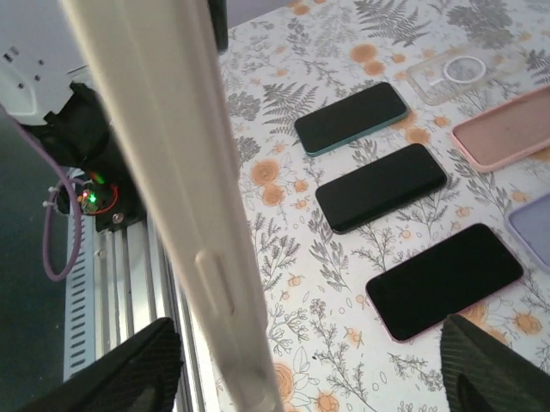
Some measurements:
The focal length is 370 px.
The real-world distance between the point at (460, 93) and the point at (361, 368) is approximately 37.1 centimeters.
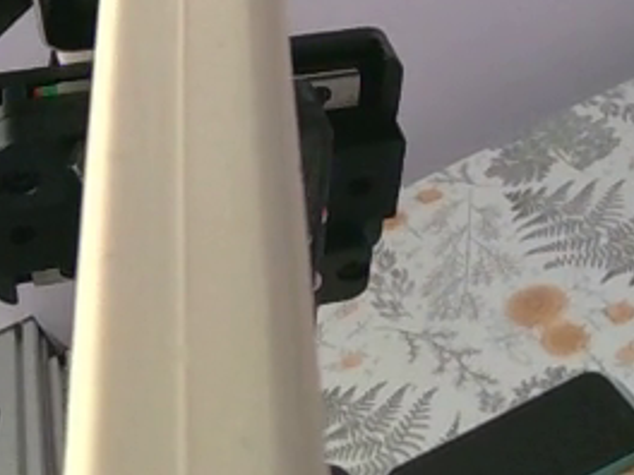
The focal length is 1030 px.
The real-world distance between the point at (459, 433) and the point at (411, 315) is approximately 12.9 centimeters.
